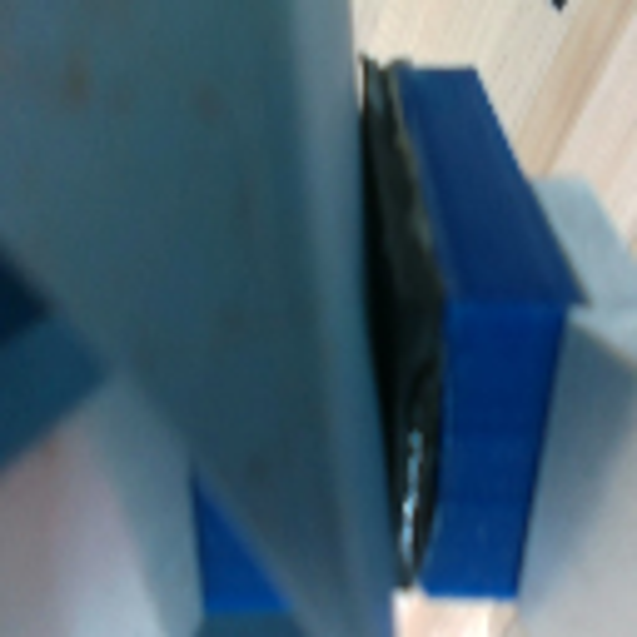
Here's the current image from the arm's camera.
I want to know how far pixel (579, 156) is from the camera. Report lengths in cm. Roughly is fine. roughly 38 cm
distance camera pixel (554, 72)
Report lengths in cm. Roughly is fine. roughly 35 cm
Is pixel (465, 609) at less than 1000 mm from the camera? yes
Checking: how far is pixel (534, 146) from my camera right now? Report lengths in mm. roughly 373 mm
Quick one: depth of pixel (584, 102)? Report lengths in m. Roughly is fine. roughly 0.36 m
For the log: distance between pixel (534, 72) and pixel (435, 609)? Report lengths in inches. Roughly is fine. roughly 14 in
